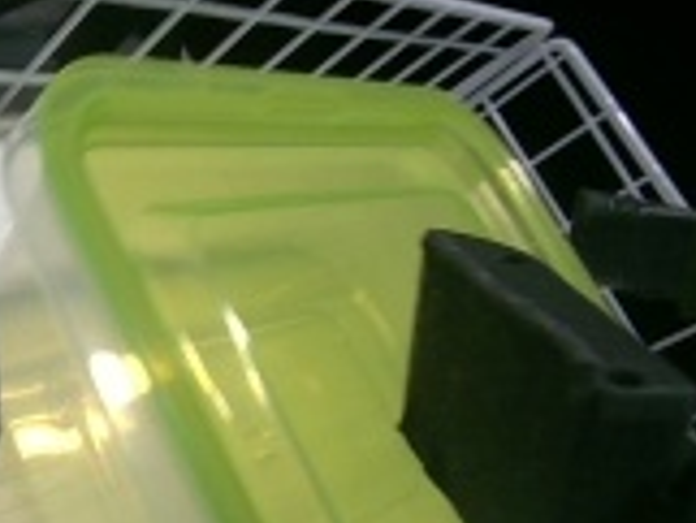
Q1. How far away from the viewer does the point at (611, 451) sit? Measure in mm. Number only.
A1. 81

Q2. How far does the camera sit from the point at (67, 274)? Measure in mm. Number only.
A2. 120

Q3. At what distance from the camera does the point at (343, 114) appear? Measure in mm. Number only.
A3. 199

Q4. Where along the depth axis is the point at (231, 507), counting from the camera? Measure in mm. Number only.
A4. 111

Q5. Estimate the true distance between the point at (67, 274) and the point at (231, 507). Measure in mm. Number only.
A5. 37

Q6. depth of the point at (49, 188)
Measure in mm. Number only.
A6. 121

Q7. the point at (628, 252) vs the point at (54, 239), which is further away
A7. point at (628, 252)

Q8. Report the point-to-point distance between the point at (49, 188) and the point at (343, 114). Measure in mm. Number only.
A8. 89

